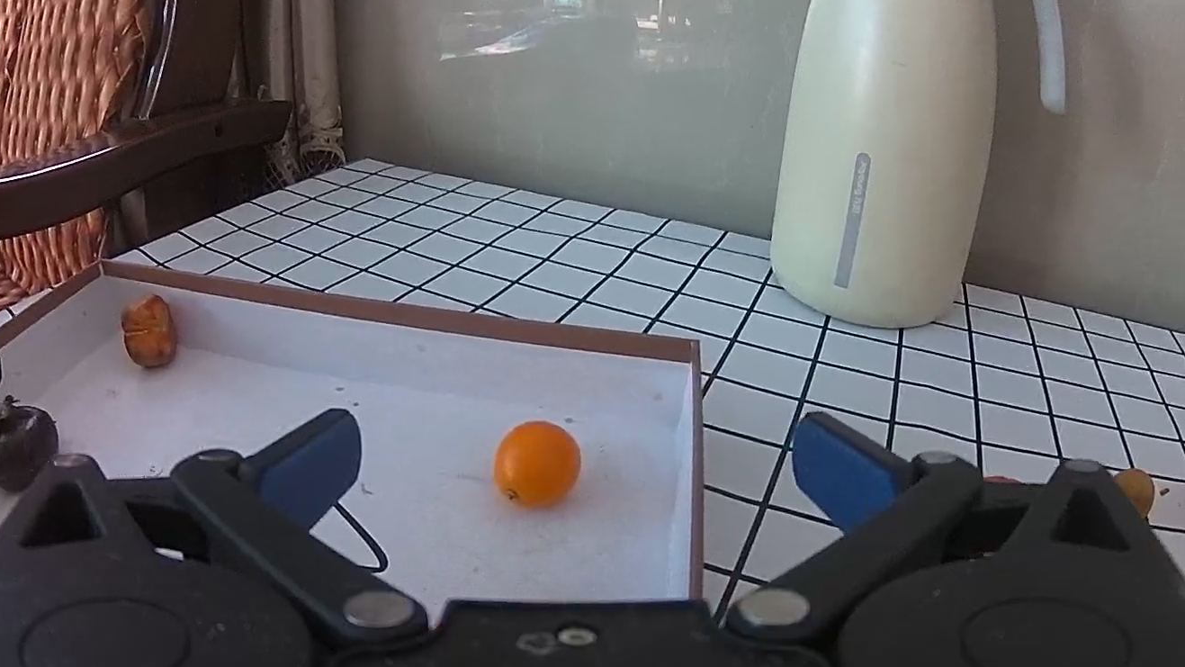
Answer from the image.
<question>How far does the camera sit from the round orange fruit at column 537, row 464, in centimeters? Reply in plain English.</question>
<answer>From the lens, the round orange fruit at column 537, row 464 is about 23.3 centimeters away.</answer>
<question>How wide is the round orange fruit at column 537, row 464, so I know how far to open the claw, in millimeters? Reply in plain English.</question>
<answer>From the image, the width of the round orange fruit at column 537, row 464 is estimated at 32 millimeters.</answer>
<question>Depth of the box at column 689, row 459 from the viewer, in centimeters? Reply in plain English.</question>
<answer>The distance between the lens and the box at column 689, row 459 is 21.4 centimeters.</answer>
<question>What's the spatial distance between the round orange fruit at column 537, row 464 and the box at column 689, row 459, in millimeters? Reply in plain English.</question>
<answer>The distance separating the round orange fruit at column 537, row 464 and the box at column 689, row 459 is roughly 55 millimeters.</answer>
